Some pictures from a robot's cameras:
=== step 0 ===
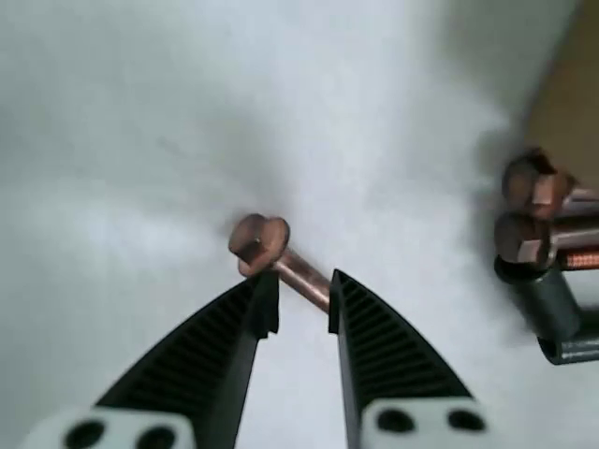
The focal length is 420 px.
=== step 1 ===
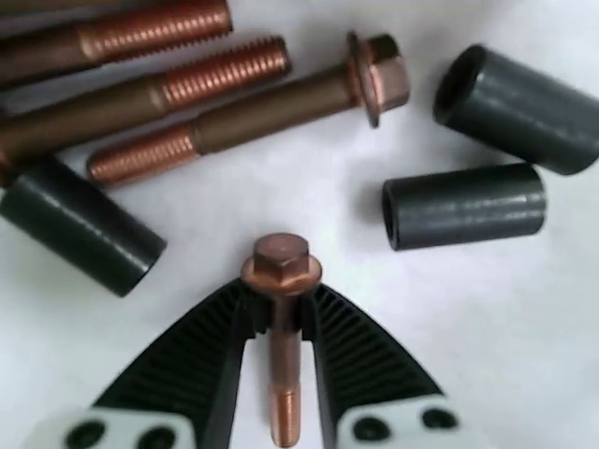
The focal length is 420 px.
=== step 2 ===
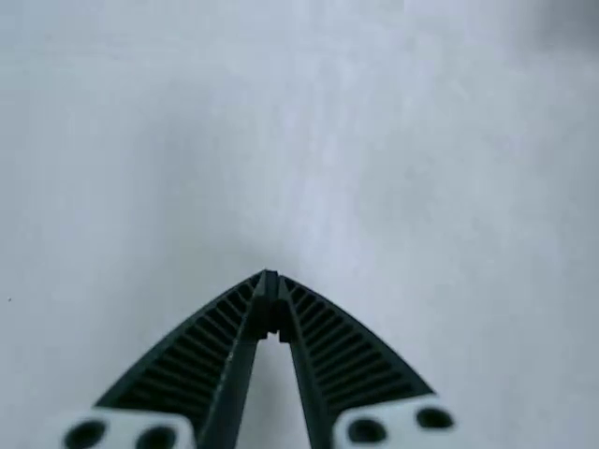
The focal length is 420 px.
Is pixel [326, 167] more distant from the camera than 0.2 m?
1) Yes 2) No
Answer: 2) No
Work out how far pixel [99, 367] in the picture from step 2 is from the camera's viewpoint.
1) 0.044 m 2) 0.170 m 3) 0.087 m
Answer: 2) 0.170 m
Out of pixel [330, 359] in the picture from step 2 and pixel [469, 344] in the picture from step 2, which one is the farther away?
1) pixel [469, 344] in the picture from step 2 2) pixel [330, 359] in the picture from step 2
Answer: 1) pixel [469, 344] in the picture from step 2
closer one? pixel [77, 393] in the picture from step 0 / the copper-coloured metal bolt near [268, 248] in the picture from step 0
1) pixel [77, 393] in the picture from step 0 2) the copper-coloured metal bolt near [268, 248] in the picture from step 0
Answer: 2) the copper-coloured metal bolt near [268, 248] in the picture from step 0
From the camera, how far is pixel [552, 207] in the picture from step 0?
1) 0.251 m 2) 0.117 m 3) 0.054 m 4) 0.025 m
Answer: 2) 0.117 m
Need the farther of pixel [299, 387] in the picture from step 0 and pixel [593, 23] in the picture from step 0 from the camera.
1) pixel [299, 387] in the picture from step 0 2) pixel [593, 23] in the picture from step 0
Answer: 1) pixel [299, 387] in the picture from step 0
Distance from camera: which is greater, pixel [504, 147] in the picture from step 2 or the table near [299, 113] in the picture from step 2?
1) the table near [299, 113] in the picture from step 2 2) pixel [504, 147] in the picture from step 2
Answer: 1) the table near [299, 113] in the picture from step 2
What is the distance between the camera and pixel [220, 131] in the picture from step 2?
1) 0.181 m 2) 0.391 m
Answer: 1) 0.181 m
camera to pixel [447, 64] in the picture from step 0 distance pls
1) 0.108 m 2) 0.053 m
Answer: 1) 0.108 m
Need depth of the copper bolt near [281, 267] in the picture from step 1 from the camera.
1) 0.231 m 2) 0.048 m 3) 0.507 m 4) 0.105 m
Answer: 4) 0.105 m
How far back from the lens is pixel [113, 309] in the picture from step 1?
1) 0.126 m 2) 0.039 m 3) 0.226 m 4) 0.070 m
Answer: 1) 0.126 m
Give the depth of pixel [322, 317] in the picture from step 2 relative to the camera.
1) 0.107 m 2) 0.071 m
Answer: 1) 0.107 m
